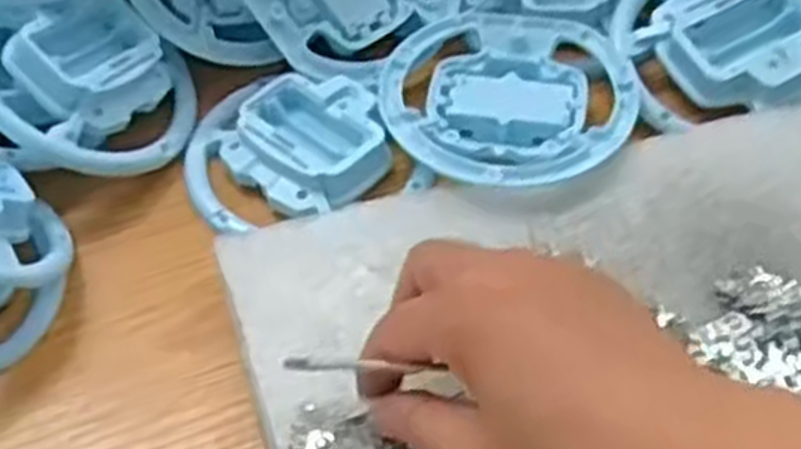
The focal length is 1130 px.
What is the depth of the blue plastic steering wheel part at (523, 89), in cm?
48.2
